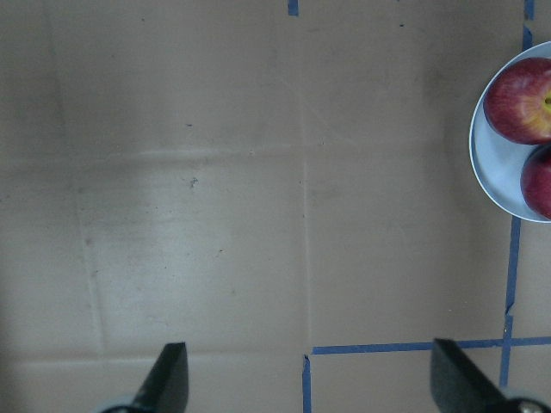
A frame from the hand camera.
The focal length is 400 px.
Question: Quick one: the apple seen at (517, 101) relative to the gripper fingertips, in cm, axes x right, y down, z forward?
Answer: (19.6, -15.0, 18.6)

